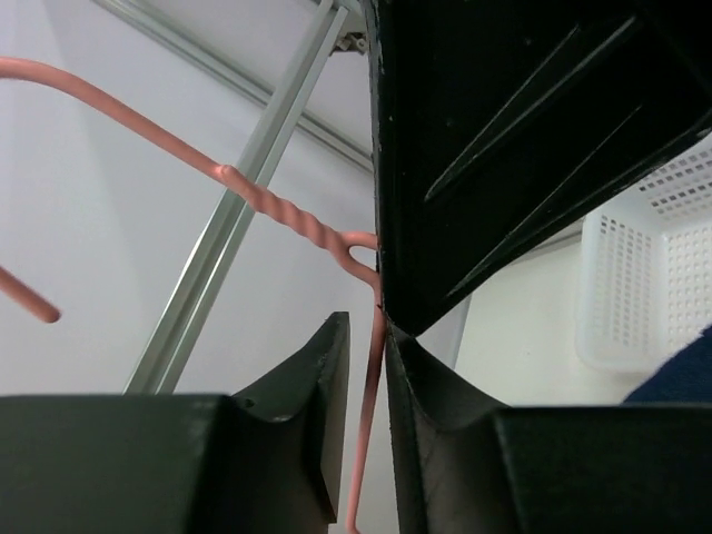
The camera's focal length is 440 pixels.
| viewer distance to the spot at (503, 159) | 8.7 cm |
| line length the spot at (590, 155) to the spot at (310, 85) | 37.9 cm |
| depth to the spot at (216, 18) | 65.3 cm |
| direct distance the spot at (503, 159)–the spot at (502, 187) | 0.6 cm |
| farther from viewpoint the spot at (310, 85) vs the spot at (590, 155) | the spot at (310, 85) |
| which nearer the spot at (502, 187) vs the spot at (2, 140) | the spot at (502, 187) |
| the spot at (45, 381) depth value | 53.3 cm |
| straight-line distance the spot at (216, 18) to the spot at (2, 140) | 34.0 cm |
